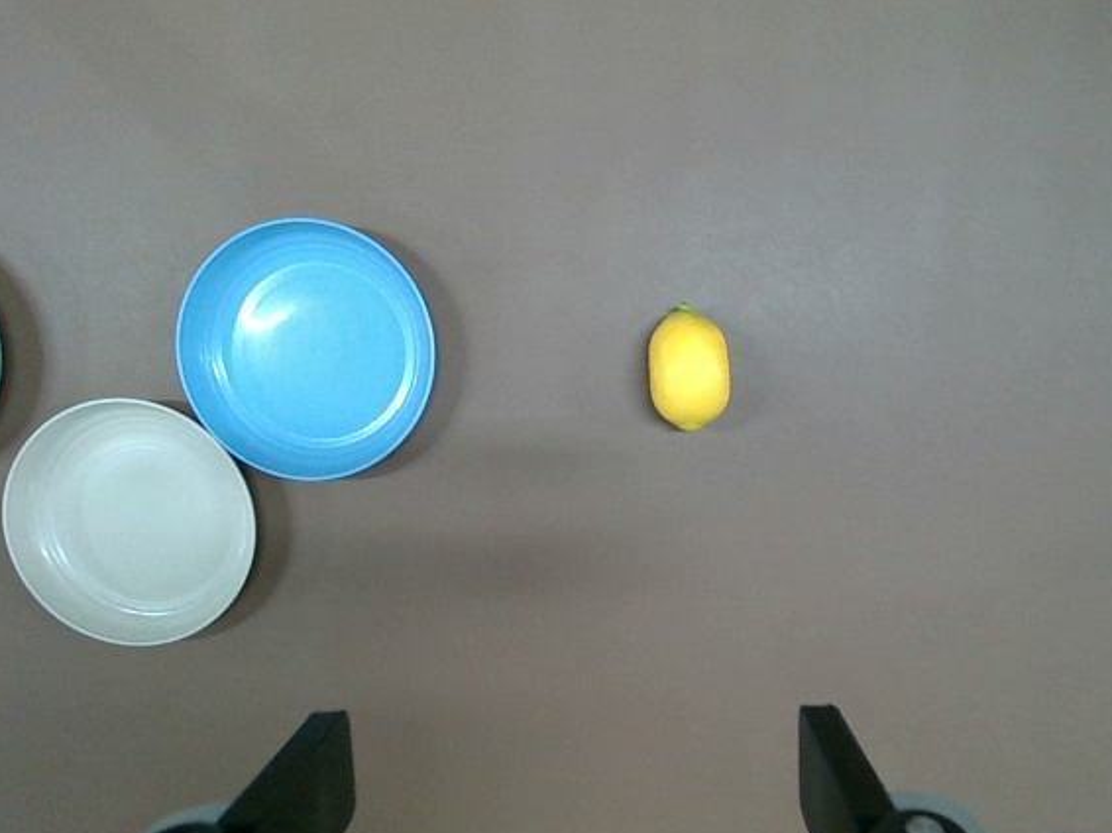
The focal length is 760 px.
To fill a windowsill from end to end, which would you need a greater number of, the lemon or the blue plate located at [305, 334]?
1. the lemon
2. the blue plate
1
If the blue plate located at [305, 334] were tagged 'large' and the lemon tagged 'small', would the tags be wrong?
1. no
2. yes
1
Which way should the gripper drift, left or right, to bump into the blue plate located at [305, 334]?
1. right
2. left
2
